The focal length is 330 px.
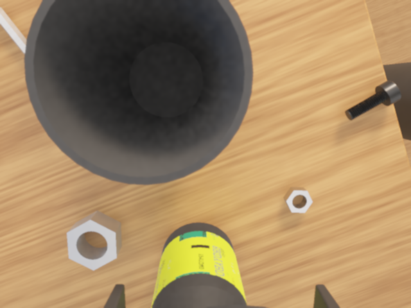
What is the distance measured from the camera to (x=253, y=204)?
23.8cm

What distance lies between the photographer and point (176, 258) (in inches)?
7.71

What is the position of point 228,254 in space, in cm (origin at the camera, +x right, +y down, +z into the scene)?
(1.5, 6.4, 20.9)

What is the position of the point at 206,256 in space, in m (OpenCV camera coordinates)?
(0.001, 0.060, 0.192)

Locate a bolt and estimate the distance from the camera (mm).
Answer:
(381, 95), 214 mm

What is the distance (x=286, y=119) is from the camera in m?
0.226

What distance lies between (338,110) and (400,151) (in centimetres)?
5.6

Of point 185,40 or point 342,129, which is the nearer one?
point 185,40

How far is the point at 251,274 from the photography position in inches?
9.81

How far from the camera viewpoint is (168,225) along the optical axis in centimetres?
23.9

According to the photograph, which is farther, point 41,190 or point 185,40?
point 41,190

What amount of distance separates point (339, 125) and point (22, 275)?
25.3cm

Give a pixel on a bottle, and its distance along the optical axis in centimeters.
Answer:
(197,269), 17.8 centimeters

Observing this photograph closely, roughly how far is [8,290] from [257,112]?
22.4 cm

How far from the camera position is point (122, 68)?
19.6 cm

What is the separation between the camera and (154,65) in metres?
0.212

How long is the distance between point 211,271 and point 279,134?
0.103 m

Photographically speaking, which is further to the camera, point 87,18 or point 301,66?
point 301,66

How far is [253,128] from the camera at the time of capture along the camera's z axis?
22.6 cm

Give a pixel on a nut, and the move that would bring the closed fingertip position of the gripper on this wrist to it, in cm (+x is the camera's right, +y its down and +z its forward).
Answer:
[302, 204], offset (6.2, -3.1, 8.1)

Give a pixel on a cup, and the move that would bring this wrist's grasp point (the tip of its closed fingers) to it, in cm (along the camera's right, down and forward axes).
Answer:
[139,84], offset (-5.0, -11.3, 6.1)
